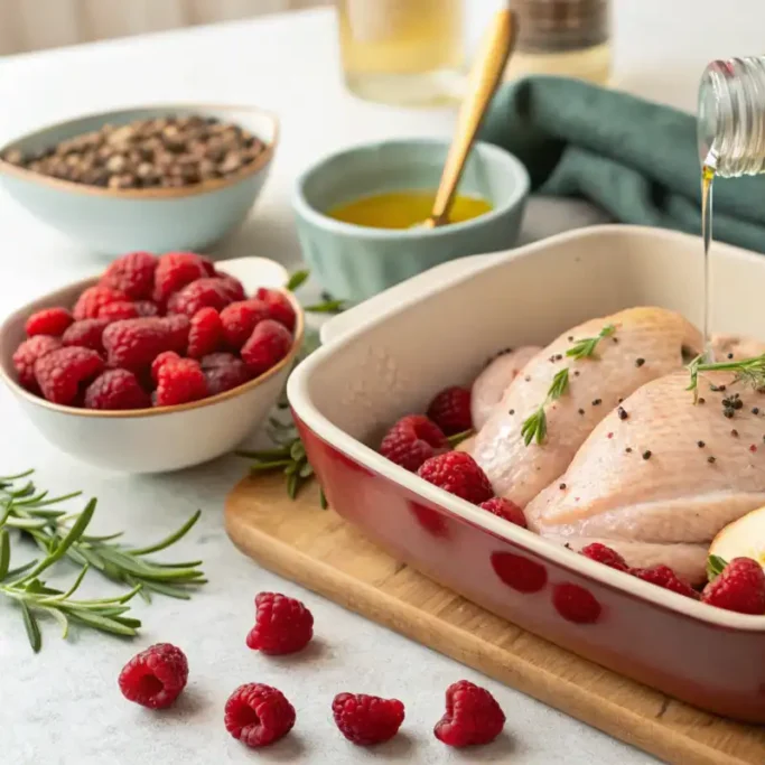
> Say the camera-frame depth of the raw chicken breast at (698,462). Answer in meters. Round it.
0.74 meters.
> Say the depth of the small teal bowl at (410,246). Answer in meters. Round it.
0.89 meters.
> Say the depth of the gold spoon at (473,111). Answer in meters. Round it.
0.97 meters.
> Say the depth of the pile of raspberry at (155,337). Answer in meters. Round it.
0.80 meters.
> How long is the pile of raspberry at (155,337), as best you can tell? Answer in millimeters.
109 millimeters.
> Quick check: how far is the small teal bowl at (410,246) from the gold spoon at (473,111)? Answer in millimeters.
101 millimeters.
